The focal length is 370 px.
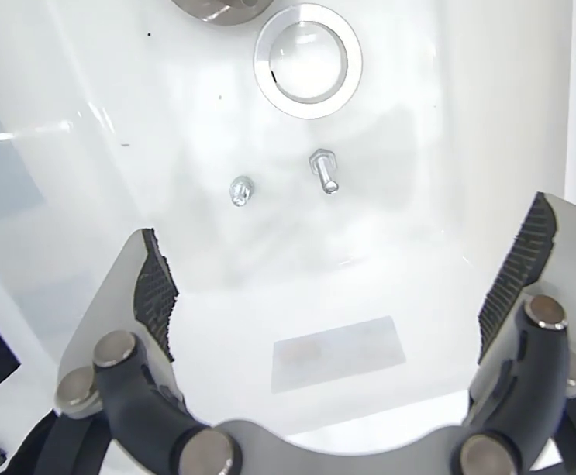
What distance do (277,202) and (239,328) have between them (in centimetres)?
9.2

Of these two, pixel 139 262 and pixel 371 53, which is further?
pixel 371 53

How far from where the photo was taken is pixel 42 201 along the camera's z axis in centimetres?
21.4

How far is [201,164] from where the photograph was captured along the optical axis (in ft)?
0.673

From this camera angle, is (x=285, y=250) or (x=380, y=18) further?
(x=285, y=250)

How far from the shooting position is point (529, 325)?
0.074m

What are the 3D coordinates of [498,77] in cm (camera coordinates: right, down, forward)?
(11.1, -8.6, 18.0)

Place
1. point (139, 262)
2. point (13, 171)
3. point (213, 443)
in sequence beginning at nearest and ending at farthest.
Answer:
point (213, 443) → point (139, 262) → point (13, 171)

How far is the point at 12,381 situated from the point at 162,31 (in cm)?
135.5

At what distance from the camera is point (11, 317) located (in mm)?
135

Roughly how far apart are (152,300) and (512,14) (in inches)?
8.13

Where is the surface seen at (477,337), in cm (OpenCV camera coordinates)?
(13.7, 7.6, 26.3)

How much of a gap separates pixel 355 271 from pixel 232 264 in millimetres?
75

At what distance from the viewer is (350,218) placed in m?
0.221

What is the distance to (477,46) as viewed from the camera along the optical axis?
6.83 inches

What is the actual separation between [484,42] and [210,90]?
144mm

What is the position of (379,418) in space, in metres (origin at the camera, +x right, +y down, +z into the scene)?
(0.070, 0.145, 0.300)

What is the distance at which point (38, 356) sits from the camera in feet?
0.461

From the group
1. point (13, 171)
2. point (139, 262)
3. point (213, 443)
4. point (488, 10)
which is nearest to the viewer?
point (213, 443)

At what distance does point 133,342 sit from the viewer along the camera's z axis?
87 mm

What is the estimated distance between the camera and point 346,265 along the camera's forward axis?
0.235 meters

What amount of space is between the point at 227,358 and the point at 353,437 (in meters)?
0.131

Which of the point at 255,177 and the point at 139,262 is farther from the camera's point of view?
the point at 255,177
